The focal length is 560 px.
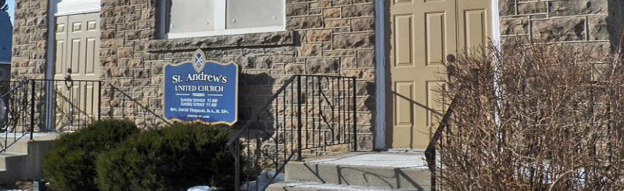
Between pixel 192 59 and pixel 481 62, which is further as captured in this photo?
pixel 192 59

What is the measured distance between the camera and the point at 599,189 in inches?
123

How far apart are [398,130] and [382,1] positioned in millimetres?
1494

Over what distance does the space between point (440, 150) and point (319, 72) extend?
3.19 m

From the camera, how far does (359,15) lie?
645 centimetres

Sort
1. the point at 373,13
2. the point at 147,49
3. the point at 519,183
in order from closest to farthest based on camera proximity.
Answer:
the point at 519,183
the point at 373,13
the point at 147,49

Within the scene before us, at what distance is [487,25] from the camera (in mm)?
5945

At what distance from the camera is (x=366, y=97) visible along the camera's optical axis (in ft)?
20.7

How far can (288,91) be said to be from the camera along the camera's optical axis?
6.83 meters

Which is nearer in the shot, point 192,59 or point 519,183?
point 519,183

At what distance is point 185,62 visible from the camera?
7.38m

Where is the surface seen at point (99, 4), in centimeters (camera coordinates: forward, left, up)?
(872, 335, 143)

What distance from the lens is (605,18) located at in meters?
5.38

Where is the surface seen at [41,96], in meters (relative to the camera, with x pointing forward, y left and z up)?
(9.05, 4.43, -0.02)

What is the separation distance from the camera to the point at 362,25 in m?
6.42

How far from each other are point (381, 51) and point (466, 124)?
118 inches

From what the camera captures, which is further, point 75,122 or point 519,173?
point 75,122

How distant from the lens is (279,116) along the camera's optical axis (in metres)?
6.94

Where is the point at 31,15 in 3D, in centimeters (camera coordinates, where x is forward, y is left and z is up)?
(938, 476, 135)

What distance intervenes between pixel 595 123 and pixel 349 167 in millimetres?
2129

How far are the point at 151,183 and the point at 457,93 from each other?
3065 mm

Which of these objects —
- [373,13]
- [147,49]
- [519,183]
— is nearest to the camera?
[519,183]

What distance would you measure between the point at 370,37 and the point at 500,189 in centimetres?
338
